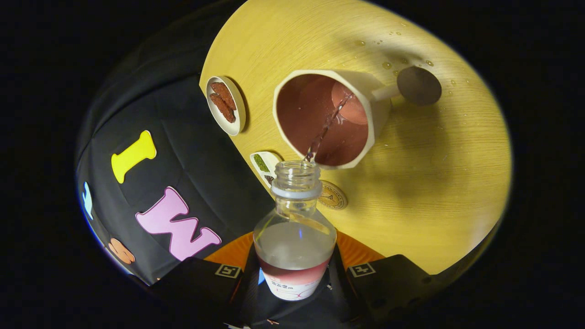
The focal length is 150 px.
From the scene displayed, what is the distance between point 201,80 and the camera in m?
0.37

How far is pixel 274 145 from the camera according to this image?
13.90 inches

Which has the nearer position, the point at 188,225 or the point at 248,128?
the point at 248,128

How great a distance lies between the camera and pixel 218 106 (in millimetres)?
360

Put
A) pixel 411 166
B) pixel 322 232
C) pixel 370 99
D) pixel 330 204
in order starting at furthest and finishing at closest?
pixel 330 204 → pixel 411 166 → pixel 322 232 → pixel 370 99

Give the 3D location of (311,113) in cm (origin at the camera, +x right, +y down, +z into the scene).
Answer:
(1.5, -6.7, 14.2)

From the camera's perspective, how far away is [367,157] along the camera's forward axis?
202 millimetres

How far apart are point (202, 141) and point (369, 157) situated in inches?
25.46

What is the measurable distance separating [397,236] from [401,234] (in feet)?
0.07

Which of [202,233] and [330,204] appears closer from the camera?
[330,204]

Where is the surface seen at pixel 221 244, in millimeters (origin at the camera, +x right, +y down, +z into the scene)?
(-335, 381, 538)

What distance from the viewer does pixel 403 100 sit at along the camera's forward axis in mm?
113

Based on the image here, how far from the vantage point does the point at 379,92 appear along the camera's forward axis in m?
0.07

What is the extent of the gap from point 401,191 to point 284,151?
0.26 metres

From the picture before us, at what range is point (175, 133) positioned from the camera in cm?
49.2

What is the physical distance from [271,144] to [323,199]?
204 millimetres

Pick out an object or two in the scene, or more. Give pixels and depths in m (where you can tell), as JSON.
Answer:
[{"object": "thin stream", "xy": [327, 130], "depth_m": 0.148}, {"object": "clear plastic bottle", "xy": [295, 246]}, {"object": "counter", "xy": [434, 182]}, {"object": "small white dish", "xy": [226, 105], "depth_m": 0.337}, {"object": "gold-toned emblem", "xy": [332, 196], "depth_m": 0.329}]

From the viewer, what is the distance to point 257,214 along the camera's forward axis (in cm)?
64.7
